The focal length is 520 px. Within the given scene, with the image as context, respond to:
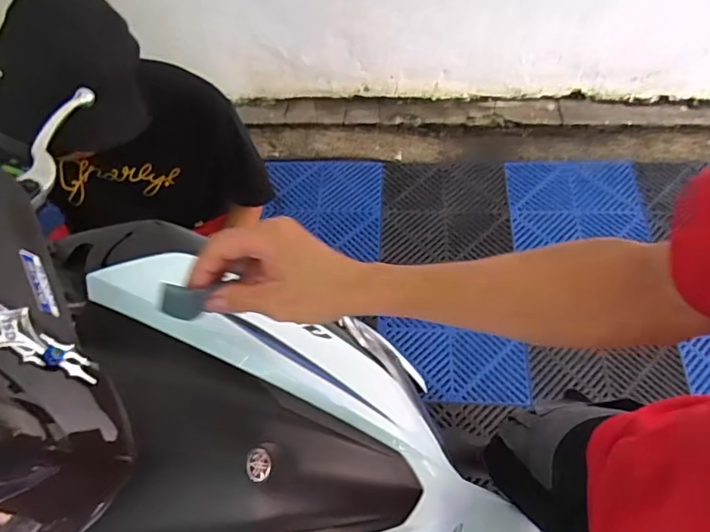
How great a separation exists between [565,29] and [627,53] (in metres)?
0.228

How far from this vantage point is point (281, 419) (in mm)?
444

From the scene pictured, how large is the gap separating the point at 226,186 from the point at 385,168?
25.84 inches

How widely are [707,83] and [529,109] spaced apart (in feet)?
1.841

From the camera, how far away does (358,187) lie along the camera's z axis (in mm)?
1604

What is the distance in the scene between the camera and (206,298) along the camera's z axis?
1.307ft

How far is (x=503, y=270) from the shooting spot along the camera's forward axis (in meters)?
0.407

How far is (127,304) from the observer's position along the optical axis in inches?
18.81

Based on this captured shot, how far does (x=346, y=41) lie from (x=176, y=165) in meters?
0.797

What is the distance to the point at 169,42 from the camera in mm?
1567

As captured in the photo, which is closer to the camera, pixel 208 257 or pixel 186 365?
pixel 208 257

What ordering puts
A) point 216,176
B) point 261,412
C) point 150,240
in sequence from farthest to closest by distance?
point 216,176, point 150,240, point 261,412

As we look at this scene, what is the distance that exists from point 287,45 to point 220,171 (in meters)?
0.693

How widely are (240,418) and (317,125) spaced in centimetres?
143.9

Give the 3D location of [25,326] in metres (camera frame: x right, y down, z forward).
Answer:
(-0.213, 0.039, 0.334)

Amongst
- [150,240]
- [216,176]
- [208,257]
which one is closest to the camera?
[208,257]

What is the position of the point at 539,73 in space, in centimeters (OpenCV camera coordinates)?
(60.1, -62.8, 169.8)

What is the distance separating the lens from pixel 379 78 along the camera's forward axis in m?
1.706

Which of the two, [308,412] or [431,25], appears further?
[431,25]

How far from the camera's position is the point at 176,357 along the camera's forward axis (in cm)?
45.4

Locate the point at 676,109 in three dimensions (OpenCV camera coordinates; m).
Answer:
(1.058, -0.514, 1.717)

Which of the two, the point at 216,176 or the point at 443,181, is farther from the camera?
the point at 443,181

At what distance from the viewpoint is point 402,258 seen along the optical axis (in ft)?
4.846
